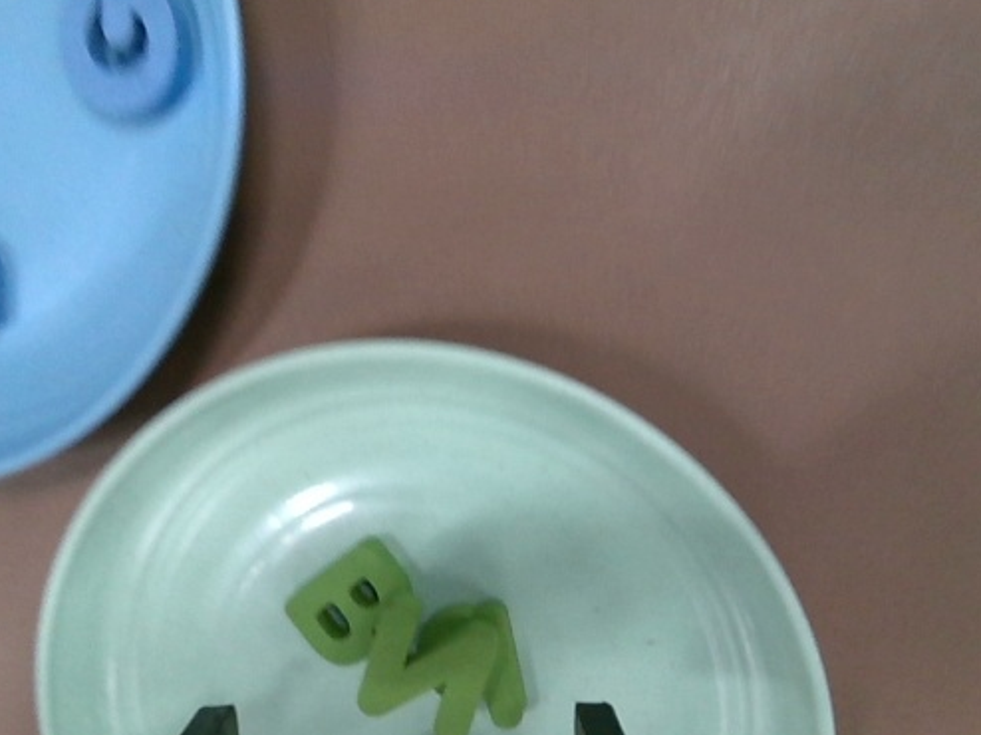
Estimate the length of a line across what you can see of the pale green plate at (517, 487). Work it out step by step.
Actual size ≈ 18.7 cm
Edges: (40, 632), (809, 632)
Size in pixels = 809 − 40 = 769 px
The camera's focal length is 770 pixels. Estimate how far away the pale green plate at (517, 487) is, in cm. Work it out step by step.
Depth = focal length × actual size ÷ size in pixels = 770 × 18.7 ÷ 769 = 18.7 cm
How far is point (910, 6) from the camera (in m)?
0.163
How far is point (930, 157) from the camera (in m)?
0.167
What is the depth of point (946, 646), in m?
0.185
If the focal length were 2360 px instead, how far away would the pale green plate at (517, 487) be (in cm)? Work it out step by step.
Depth = focal length × actual size ÷ size in pixels = 2360 × 18.7 ÷ 769 = 57.4 cm
